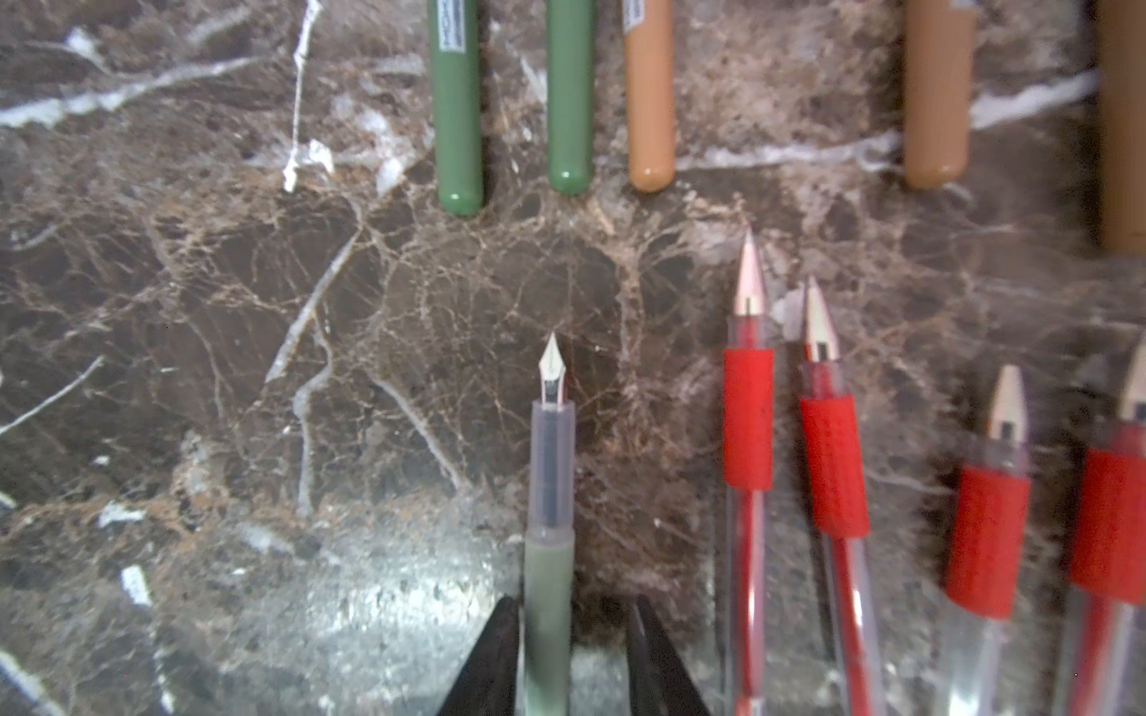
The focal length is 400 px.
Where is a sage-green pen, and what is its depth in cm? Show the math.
Pixel: (455, 76)
Edges: (434, 108), (479, 106)
Span in the image = √((479 − 434)² + (108 − 106)²) = 45 px
Physical span ≈ 1.0 cm
Depth = focal length × physical span / span in the image = 400 × 1.0 / 45 = 8.9 cm
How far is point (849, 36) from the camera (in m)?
0.091
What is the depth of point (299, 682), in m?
0.111
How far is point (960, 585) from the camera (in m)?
0.091
